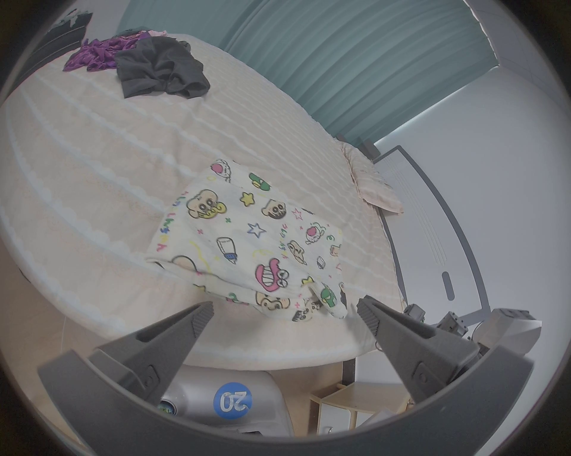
What depth would a depth sensor at the camera report for the spot at pixel [385, 119]?
(A) 262.7 cm (B) 57.2 cm (C) 26.7 cm (D) 122.6 cm
D
Which is the more faraway one, the spot at pixel [362, 256] or the spot at pixel [151, 227]?
(A) the spot at pixel [362, 256] (B) the spot at pixel [151, 227]
A
Please report the distance between the lens and the spot at pixel [329, 120].
(A) 21.8 cm (B) 40.0 cm (C) 134.4 cm (D) 73.3 cm
C
Of the spot at pixel [187, 109] and the spot at pixel [172, 265], is the latter farther from the camera?
(A) Yes (B) No
B
Along the viewing direction, how far away is the spot at pixel [233, 356]?
(A) 4.0 cm (B) 15.3 cm (C) 7.8 cm
B
The spot at pixel [362, 256] is how far from the spot at pixel [385, 119]?
(A) 77.5 cm (B) 164.3 cm (C) 348.3 cm
B
